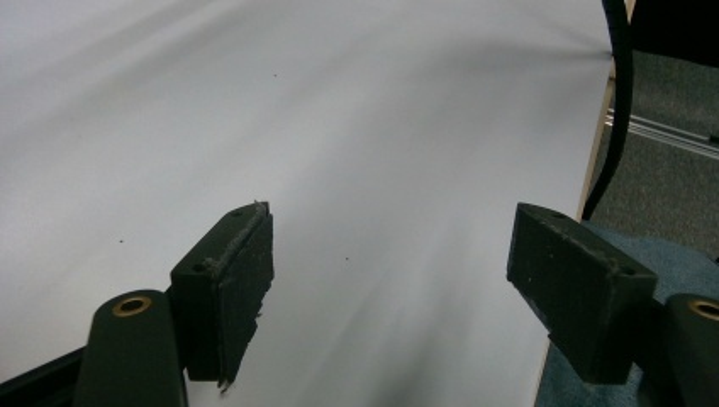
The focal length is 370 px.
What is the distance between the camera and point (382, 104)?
0.735 feet

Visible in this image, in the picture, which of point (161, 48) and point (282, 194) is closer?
point (282, 194)

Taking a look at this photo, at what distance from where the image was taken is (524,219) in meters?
0.095

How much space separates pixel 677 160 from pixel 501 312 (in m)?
1.281

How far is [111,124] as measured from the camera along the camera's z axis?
0.695 ft

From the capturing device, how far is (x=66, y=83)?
0.235 meters

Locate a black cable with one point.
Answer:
(618,111)

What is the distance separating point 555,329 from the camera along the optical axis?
0.084 meters

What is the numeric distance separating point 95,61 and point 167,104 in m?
0.078

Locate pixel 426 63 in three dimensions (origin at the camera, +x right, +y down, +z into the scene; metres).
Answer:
(0.045, -0.096, 0.251)

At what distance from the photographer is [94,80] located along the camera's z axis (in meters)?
0.237

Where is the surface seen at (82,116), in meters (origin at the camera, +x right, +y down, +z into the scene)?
(-0.164, -0.052, 0.216)

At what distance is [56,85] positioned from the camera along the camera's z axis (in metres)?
0.234

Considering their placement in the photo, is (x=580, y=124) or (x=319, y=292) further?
(x=580, y=124)

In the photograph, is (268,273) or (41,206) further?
(41,206)

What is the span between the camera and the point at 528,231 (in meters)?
0.094

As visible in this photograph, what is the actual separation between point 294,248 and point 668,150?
134.5 cm

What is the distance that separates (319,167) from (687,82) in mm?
1654
